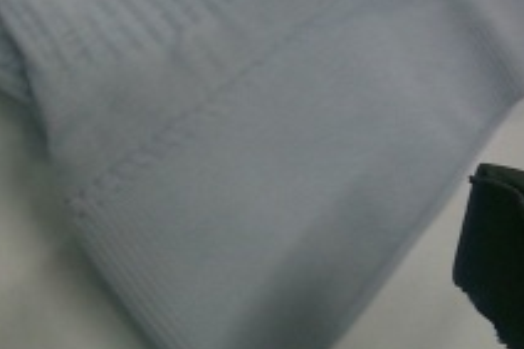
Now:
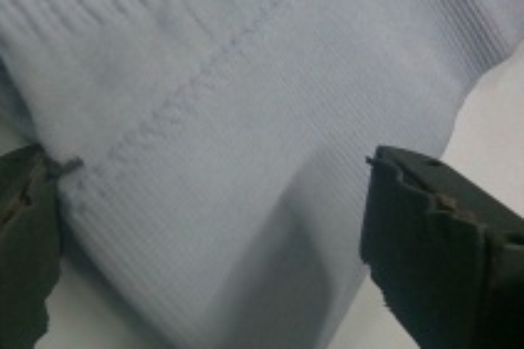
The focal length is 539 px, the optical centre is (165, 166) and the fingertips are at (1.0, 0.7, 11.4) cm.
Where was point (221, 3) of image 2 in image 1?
[233, 39]
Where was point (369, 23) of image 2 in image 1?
[385, 57]
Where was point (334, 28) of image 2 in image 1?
[348, 62]
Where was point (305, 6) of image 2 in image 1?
[319, 41]
